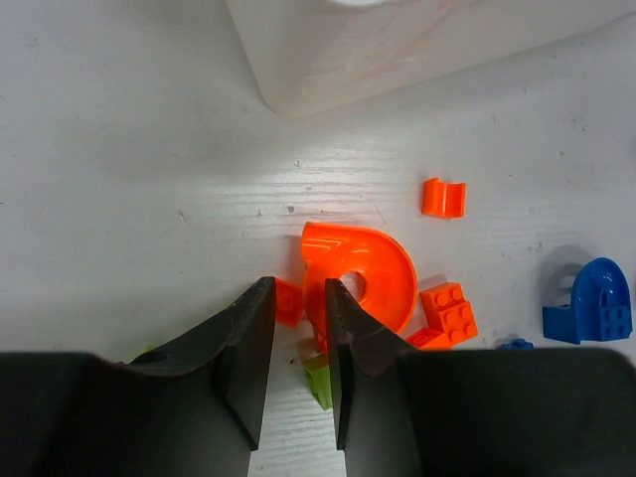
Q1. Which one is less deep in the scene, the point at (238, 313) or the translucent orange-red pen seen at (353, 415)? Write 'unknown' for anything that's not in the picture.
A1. unknown

Q2. Compute the norm of the vector from the point at (486, 81) to the point at (452, 103). (Unit: inches) Roughly is fine. Number only.
A2. 1

Q3. How far into the scene is the point at (535, 240), counting from the camera (inches)? Roughly is fine. Number only.
A3. 8

Q4. Report the depth value at the tiny orange brick seen at (290, 302). (Unit: inches) Roughly is fine. Number only. Write 'unknown' for anything that's not in the picture.
A4. 6

